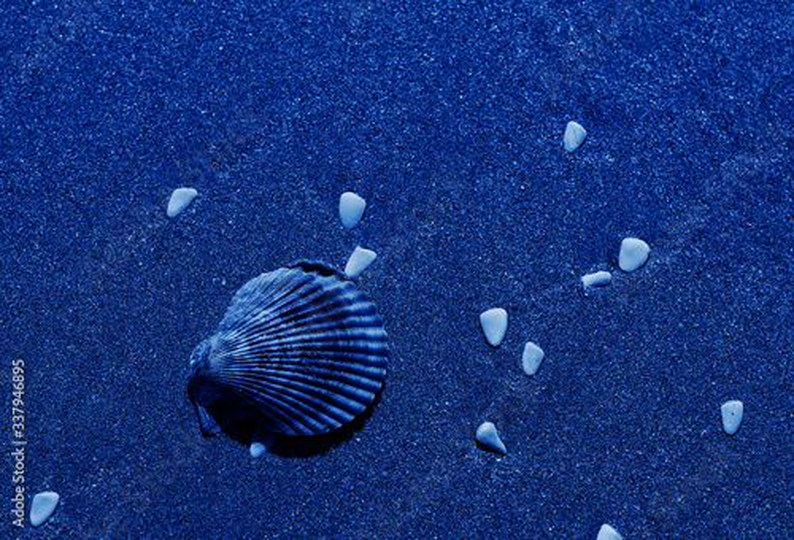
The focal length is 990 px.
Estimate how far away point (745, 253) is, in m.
0.241
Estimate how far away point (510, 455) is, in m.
0.239
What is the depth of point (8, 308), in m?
0.241
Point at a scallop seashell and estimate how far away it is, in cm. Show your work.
Location: (291, 354)
Opposite edges: (191, 397), (378, 316)
Span in pixels = sqrt((378 - 191)^2 + (397 - 316)^2) = 204 px
Actual span: about 4.8 cm
Distance from the camera = focal length * actual span / span in pixels = 990 * 4.8 / 204 = 23.3 cm
